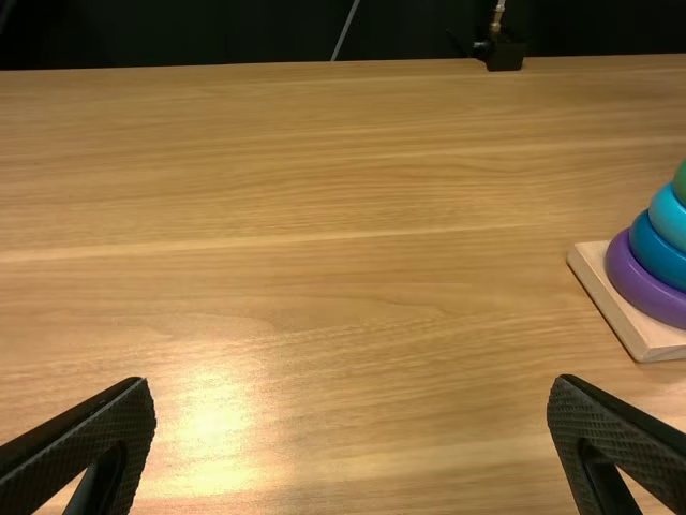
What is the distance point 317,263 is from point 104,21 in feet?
1.617

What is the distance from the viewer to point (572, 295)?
274 millimetres

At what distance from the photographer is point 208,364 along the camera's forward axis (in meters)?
0.234

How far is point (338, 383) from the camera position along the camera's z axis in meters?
0.227

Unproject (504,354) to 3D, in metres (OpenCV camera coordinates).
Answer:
(0.091, 0.057, 0.241)

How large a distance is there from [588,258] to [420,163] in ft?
0.553

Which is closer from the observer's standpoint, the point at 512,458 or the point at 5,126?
the point at 512,458

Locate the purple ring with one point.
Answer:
(642, 285)

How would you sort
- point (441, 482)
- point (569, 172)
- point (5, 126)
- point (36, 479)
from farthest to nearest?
point (5, 126), point (569, 172), point (441, 482), point (36, 479)

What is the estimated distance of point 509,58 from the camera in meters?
0.538

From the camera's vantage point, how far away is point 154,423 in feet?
0.275

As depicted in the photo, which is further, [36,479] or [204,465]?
[204,465]

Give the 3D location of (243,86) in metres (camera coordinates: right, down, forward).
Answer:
(-0.123, -0.203, 0.501)

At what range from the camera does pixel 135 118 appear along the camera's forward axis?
0.441 m

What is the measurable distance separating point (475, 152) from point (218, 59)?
387 millimetres

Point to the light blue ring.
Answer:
(670,220)

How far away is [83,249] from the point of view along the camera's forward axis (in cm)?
29.9

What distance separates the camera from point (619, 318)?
9.64 inches

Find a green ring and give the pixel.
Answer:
[683, 186]

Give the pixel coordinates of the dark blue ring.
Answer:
(656,256)

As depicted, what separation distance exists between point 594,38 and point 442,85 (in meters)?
0.281
